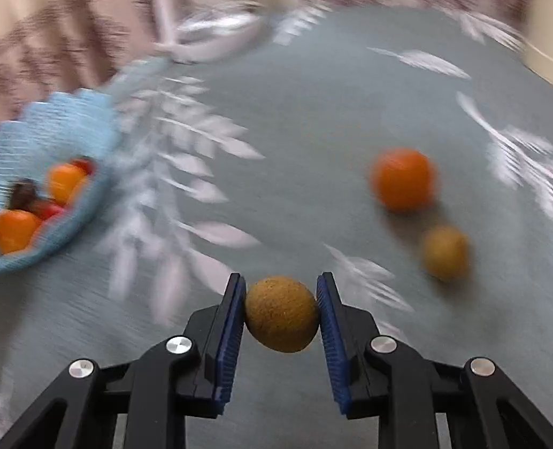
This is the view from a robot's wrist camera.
In the real scene, the counter at pixel (337, 102) and the spot at (11, 108) are separated by 49.3 inches, point to point.
The straight-line distance between the spot at (285, 210) and the spot at (531, 67) is 13.7 inches.
The camera sees the counter at pixel (337, 102) at a depth of 10.9 inches.
The range from the camera to the spot at (11, 108) is 34.6 inches.
